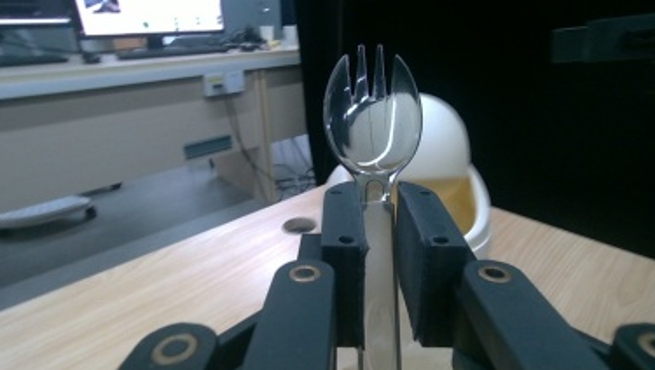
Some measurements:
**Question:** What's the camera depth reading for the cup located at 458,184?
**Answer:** 27.8 cm

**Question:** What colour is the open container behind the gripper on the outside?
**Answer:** White

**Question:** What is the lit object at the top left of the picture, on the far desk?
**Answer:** A computer monitor

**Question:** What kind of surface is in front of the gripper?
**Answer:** It is a light wood-grain table top.

